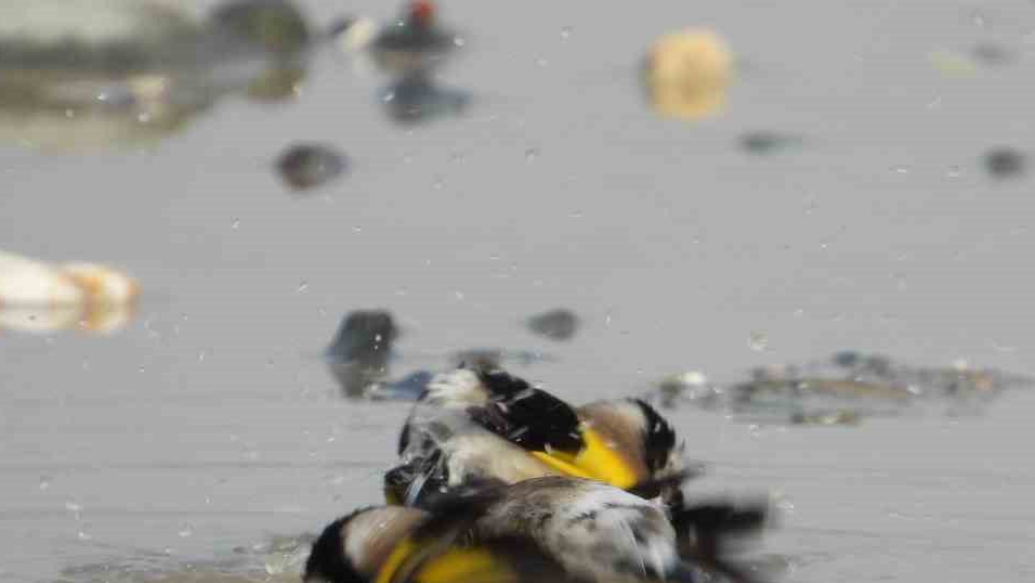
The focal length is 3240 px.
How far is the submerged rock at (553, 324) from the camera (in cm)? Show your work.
Opposite edges: (526, 324), (581, 324)
Physical span ~ 16.4 cm
Apparent span = 581 - 526 = 55 px
Depth = focal length * physical span / apparent span = 3240 * 16.4 / 55 = 966.1 cm
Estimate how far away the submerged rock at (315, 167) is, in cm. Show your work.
Opposite edges: (272, 167), (348, 167)
Physical span ~ 27.7 cm
Apparent span = 348 - 272 = 76 px
Depth = focal length * physical span / apparent span = 3240 * 27.7 / 76 = 1180.9 cm
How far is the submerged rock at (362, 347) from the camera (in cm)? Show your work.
Opposite edges: (359, 309), (359, 397)
Physical span ~ 25.7 cm
Apparent span = 397 - 309 = 88 px
Depth = focal length * physical span / apparent span = 3240 * 25.7 / 88 = 946.2 cm
